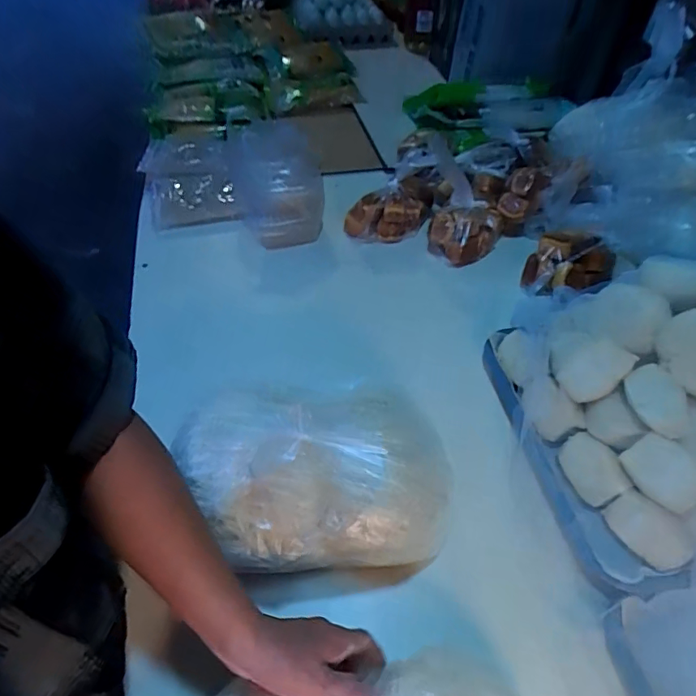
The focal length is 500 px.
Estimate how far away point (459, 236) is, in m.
0.883
